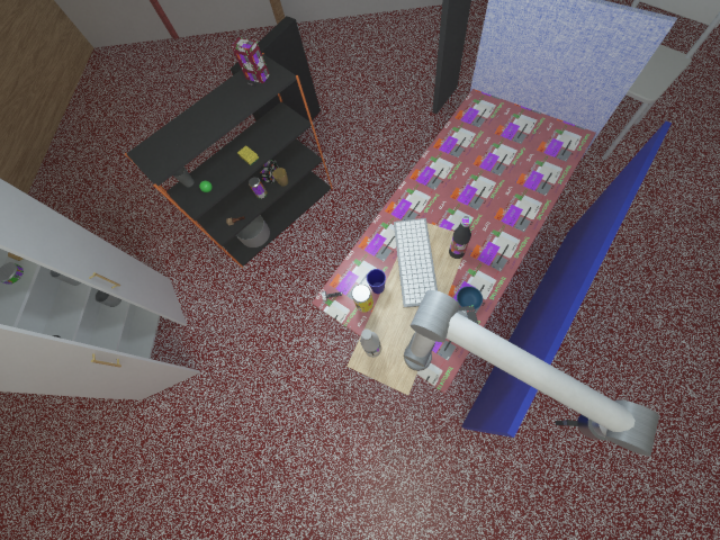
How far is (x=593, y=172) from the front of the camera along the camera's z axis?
86.23 inches

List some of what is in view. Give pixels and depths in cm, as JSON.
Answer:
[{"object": "can", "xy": [362, 297], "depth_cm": 116.2}, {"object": "bottle", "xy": [370, 343], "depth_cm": 104.6}, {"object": "keyboard", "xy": [414, 260], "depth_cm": 130.6}]

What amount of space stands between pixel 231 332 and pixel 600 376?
78.66 inches

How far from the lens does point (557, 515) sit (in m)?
1.537

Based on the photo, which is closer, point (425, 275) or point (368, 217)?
point (425, 275)

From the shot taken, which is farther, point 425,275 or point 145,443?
point 145,443

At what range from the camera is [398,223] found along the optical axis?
4.516ft

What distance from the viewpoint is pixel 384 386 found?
1.834 m

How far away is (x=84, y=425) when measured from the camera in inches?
76.26

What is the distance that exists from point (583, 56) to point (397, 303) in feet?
3.685

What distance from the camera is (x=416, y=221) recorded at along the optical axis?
1371 millimetres

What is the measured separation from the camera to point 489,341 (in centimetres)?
65.8

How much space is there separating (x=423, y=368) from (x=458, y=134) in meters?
1.034

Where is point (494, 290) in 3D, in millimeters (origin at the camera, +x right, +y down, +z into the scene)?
(482, 75, 1243)

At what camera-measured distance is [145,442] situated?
1863mm

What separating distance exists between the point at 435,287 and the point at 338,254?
1016 mm

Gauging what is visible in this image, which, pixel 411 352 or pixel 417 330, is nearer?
pixel 417 330

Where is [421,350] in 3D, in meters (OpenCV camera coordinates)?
(0.161, 0.211, 0.909)
